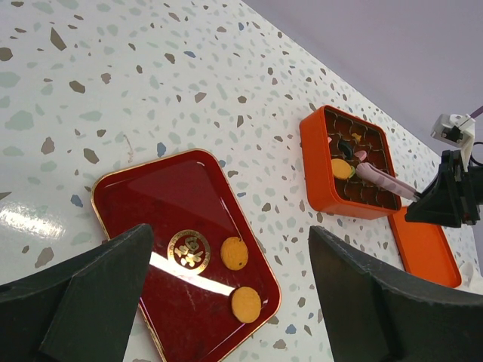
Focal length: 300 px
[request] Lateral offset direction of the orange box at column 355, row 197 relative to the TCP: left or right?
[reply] right
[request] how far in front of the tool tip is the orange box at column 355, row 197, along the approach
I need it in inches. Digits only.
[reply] 9.5
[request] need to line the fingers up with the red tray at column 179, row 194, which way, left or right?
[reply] left
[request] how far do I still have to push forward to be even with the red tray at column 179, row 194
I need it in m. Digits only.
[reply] 0.163
